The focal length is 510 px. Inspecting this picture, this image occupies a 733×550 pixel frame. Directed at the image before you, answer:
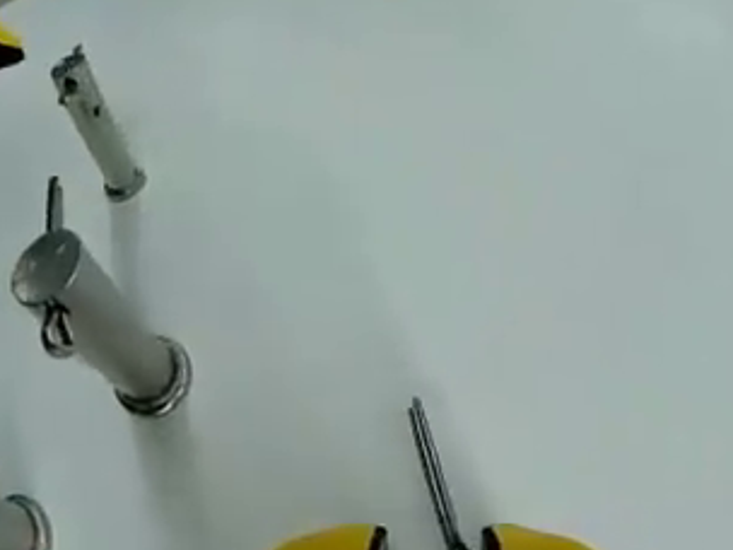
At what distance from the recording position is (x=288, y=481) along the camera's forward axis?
13.1 cm

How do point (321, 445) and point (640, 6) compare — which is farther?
point (640, 6)

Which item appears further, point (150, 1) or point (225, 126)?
point (150, 1)

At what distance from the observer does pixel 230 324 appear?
158 mm

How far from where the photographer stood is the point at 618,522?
119 millimetres

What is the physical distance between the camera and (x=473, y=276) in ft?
0.539

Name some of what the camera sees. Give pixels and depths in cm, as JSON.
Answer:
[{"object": "loose cotter pin", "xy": [435, 469], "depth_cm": 13.0}, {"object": "table", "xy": [642, 124], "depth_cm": 20.7}]

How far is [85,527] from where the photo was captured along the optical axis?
123mm

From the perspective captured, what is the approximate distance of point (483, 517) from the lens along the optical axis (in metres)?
0.123

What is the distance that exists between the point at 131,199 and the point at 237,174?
0.148ft

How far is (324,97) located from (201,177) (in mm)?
65

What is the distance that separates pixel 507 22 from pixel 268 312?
20.8cm

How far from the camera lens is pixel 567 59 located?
0.234 m

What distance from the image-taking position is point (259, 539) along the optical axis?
0.122 meters

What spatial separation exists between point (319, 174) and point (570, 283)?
3.90 inches

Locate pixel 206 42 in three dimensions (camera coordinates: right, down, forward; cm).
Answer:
(-8.9, -12.8, 25.0)

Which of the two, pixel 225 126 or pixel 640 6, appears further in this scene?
pixel 640 6

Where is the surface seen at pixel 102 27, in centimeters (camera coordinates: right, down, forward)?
(-17.6, -16.4, 27.7)
